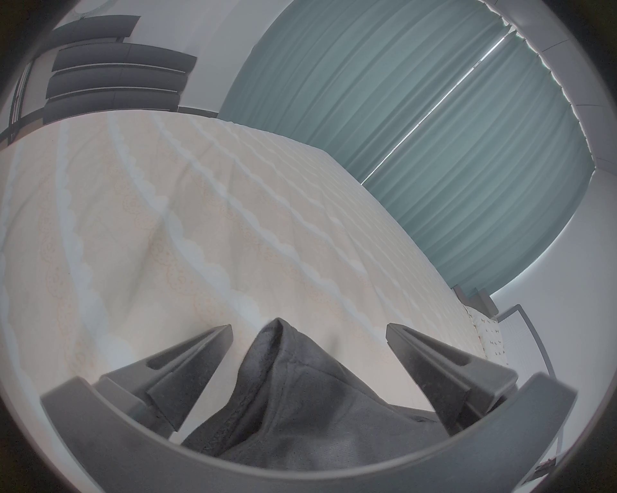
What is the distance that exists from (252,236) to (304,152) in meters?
0.533

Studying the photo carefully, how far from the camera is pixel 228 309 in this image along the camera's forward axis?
0.320 feet

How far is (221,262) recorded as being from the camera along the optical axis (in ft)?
0.380

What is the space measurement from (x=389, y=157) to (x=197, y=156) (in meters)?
1.281

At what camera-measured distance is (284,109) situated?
47.03 inches

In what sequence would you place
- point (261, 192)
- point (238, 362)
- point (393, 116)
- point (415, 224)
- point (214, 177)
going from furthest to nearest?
1. point (415, 224)
2. point (393, 116)
3. point (261, 192)
4. point (214, 177)
5. point (238, 362)

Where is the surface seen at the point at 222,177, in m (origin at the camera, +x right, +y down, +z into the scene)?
(-0.103, -0.085, 0.180)

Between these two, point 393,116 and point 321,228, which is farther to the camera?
point 393,116

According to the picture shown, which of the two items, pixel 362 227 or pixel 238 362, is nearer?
pixel 238 362

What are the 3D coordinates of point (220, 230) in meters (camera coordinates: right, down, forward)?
(-0.075, -0.014, 0.133)

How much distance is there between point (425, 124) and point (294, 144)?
105.2 cm

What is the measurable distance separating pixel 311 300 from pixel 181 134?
0.291 m

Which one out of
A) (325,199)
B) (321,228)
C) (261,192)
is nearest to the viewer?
(261,192)

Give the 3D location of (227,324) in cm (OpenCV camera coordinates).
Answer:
(-5.0, 4.8, 9.2)

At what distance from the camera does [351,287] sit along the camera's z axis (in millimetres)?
193

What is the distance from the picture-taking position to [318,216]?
0.266 metres

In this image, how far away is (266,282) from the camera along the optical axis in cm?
13.0

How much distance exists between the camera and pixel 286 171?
312 millimetres

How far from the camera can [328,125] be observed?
3.725 ft

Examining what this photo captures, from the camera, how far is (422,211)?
1134mm

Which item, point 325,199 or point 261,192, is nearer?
point 261,192

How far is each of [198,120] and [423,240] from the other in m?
1.540

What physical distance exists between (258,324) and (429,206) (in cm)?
143.6
